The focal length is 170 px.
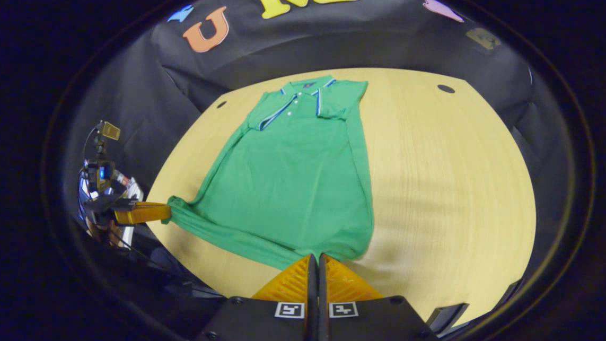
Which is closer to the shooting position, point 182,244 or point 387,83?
point 182,244

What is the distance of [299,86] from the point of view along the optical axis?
0.488m

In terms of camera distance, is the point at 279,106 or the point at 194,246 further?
the point at 279,106

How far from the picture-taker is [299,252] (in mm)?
188

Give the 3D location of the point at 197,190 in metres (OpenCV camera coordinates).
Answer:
(-0.249, 0.048, 0.342)

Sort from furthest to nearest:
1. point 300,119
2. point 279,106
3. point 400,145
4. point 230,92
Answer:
point 230,92
point 279,106
point 300,119
point 400,145

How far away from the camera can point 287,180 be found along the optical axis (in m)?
0.270

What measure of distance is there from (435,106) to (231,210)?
488 mm

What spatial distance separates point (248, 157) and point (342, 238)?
0.254m

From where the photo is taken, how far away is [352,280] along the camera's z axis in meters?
0.084

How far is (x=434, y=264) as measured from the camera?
0.124 m

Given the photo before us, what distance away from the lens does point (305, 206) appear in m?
0.232

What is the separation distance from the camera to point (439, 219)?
0.510ft

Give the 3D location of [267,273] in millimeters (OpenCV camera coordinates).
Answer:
(-51, 155, 187)

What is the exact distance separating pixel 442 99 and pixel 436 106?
5.2 centimetres

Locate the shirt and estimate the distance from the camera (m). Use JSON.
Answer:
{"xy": [293, 184], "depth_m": 0.261}

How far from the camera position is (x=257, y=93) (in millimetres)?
573

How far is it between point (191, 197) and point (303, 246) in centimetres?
30.1
